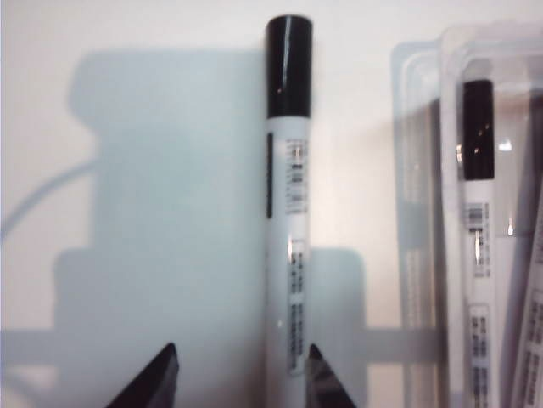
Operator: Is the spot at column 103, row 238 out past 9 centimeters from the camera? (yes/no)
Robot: Yes
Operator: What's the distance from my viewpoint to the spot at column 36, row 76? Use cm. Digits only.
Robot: 13.4
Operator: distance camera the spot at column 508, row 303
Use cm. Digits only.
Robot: 13.1
